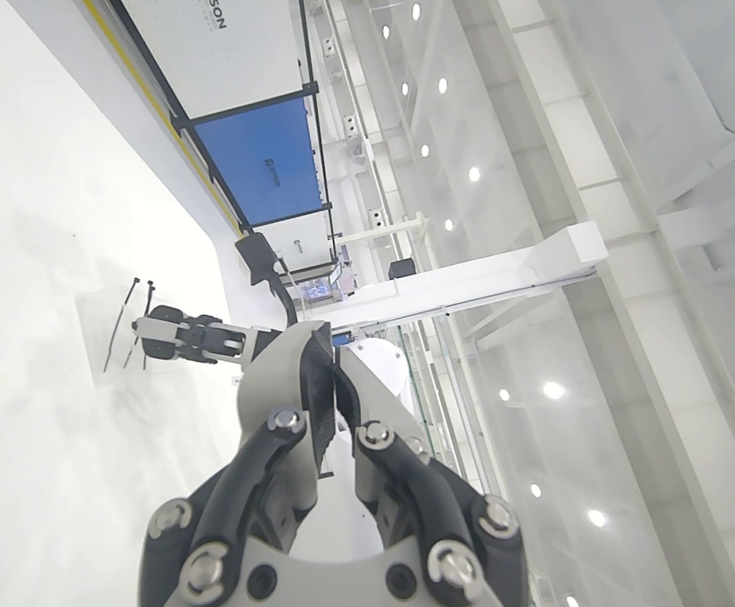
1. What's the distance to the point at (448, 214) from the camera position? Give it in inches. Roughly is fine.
Estimated at 222 in.
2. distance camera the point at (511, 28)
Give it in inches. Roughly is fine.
About 154 in.
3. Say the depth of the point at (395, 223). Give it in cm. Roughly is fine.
It's roughly 587 cm from the lens.
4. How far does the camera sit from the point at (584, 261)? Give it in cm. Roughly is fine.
318 cm.
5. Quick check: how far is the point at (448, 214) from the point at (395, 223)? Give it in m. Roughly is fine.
Roughly 0.84 m.
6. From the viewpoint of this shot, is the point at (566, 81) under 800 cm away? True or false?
True.
